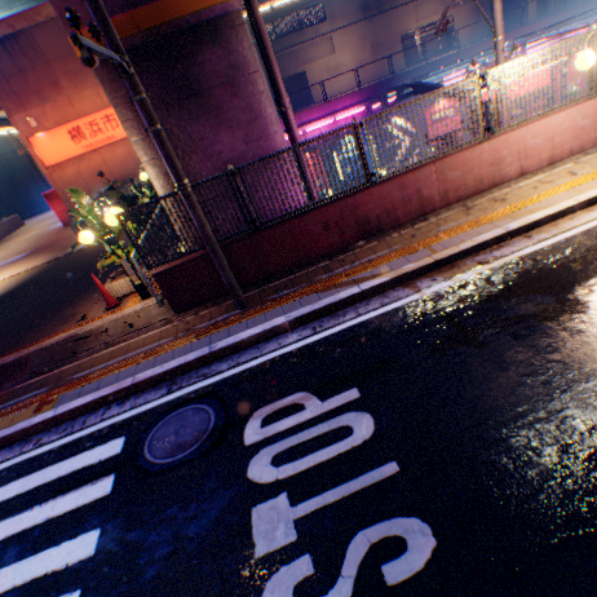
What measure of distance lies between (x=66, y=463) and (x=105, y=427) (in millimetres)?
699

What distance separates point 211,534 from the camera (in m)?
4.12

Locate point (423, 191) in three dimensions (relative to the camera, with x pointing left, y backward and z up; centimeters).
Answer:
(-261, -861, 217)

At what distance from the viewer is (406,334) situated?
5.90 metres

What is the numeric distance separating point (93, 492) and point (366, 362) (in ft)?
12.9

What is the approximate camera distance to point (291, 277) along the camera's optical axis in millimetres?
8569

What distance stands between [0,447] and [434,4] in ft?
185

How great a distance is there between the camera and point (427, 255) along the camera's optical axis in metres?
7.34

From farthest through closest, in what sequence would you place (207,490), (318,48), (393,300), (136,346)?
(318,48) > (136,346) > (393,300) > (207,490)

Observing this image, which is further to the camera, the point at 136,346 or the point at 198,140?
the point at 198,140

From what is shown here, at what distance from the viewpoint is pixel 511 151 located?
8595 mm

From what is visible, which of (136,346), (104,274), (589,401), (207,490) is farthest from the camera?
(104,274)

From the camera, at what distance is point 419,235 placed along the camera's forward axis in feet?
26.8

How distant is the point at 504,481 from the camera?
3.49m

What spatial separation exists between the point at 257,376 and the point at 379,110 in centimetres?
2847

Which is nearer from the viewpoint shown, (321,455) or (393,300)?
(321,455)

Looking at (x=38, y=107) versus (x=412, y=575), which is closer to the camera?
(x=412, y=575)

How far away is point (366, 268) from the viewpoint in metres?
7.70

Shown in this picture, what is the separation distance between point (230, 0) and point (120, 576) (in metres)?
9.32

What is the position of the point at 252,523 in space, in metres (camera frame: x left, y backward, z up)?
(0.46, -4.05, -2.29)

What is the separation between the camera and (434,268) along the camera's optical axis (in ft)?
23.4

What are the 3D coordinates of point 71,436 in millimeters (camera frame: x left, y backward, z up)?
(3573, -6648, -2212)

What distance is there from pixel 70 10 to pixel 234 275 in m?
4.91
